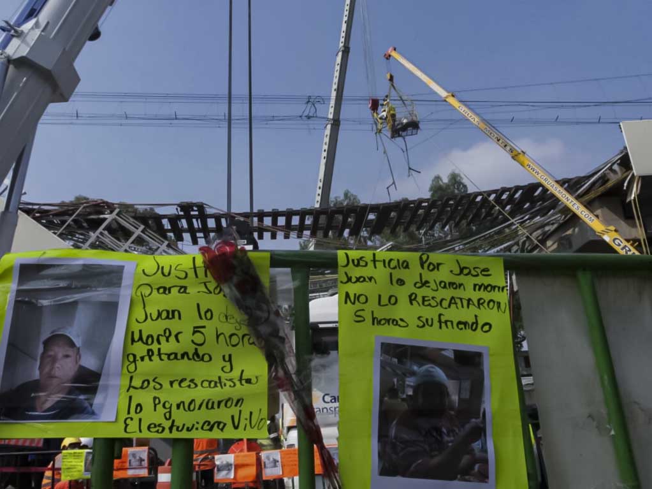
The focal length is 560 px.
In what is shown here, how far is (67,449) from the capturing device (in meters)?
5.38

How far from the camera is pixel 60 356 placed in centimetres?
186

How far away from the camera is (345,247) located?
36.1 ft

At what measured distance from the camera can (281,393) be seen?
193 centimetres

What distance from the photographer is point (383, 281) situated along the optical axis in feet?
6.67

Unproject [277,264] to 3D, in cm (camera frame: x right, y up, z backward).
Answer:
(-17, -7, -198)

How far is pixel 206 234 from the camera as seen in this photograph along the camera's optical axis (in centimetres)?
1334

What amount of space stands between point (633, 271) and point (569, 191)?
1142 centimetres

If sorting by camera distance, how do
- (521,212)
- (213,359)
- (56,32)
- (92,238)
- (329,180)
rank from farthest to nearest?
(329,180) → (521,212) → (92,238) → (56,32) → (213,359)

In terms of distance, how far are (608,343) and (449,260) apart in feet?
2.18

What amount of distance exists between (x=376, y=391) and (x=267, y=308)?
469 mm

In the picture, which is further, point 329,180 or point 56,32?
point 329,180

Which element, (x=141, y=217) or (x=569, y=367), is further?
(x=141, y=217)

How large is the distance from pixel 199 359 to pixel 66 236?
1094 centimetres

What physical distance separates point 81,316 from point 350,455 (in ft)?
3.38

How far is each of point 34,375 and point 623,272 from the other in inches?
85.7

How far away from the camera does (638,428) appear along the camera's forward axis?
2.01m

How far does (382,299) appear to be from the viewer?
79.2 inches

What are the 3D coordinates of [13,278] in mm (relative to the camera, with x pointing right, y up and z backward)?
(-1081, -117, -1920)

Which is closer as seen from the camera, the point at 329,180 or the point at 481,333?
the point at 481,333

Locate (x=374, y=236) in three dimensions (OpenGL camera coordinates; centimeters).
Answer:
(133, 23, -1525)

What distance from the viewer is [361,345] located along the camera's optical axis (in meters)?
1.93

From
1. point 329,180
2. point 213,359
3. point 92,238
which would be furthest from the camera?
point 329,180
